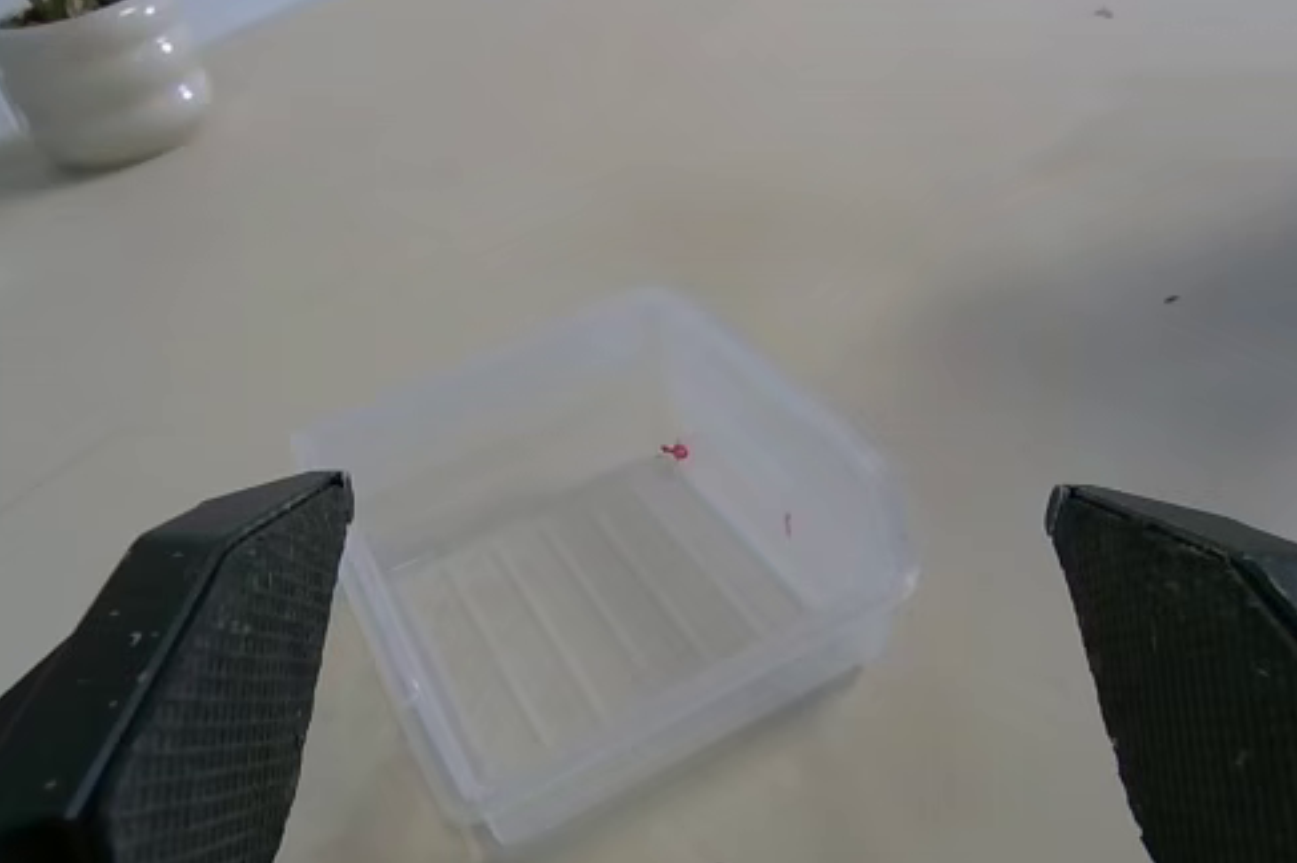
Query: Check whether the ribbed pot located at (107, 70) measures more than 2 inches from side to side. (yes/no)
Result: Yes
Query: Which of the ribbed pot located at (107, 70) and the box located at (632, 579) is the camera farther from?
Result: ribbed pot
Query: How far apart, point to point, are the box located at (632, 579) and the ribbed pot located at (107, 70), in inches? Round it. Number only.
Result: 19
